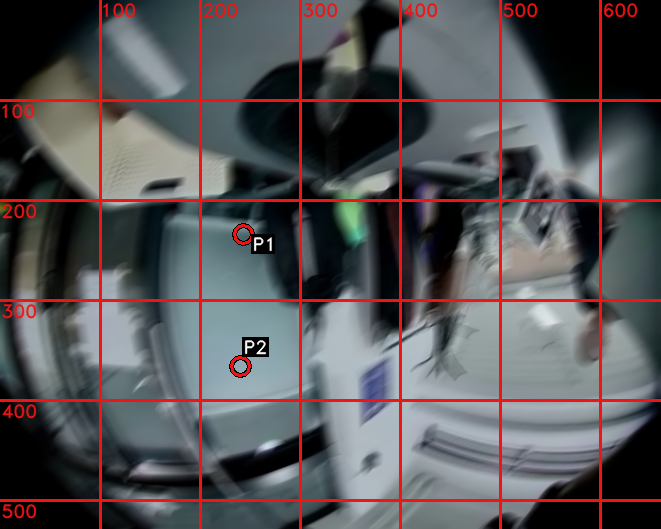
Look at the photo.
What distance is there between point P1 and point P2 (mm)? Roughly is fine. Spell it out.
Eight hundred seventy-five millimetres.
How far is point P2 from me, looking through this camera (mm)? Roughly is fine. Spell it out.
Eight hundred two millimetres.
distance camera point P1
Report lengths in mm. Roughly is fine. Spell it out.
Nine hundred sixty-one millimetres.
